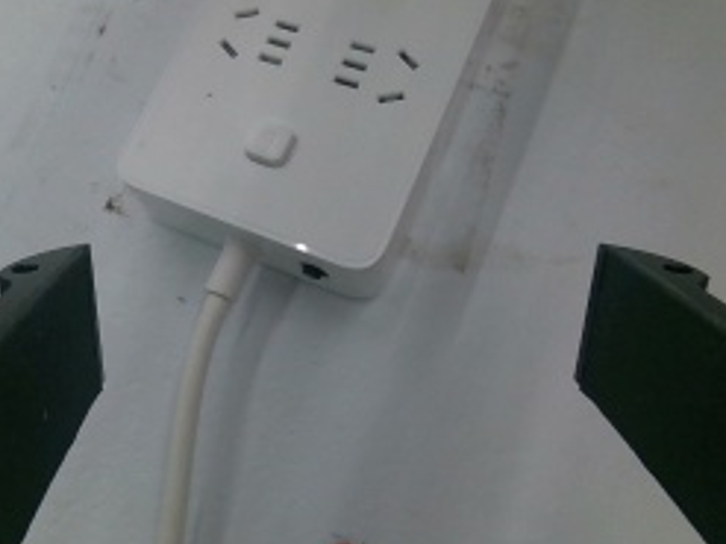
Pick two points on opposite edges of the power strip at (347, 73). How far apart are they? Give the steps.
Real size ≈ 8.5 cm
Opposite edges: (204, 15), (451, 116)
Apparent size = √((451 - 204)² + (116 - 15)²) = 267 px
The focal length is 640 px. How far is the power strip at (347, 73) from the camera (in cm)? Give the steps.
Depth = focal length · real size / apparent size = 640 · 8.5 / 267 = 20.4 cm
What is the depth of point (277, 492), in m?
0.186
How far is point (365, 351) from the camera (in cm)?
19.4
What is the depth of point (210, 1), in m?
0.206
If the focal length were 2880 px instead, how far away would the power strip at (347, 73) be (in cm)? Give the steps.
Depth = focal length · real size / apparent size = 2880 · 8.5 / 267 = 91.7 cm
